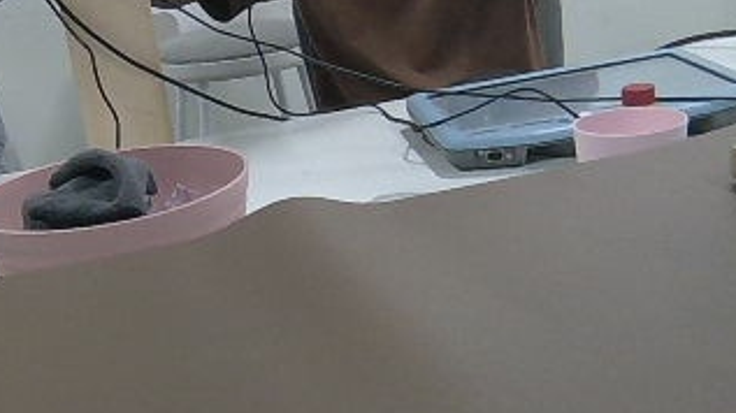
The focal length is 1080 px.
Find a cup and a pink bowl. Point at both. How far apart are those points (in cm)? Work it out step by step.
Cup: at (616, 131), depth ~ 77.1 cm
Pink bowl: at (205, 165), depth ~ 79.9 cm
Difference across the image ~ 29.5 cm
Depth difference = 79.9 - 77.1 = 2.8 cm
Distance = sqrt(difference across the image**2 + depth difference**2) = sqrt(29.5**2 + 2.8**2) = 29.6 cm
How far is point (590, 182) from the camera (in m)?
0.57
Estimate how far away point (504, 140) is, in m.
0.96
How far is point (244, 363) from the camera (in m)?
0.43
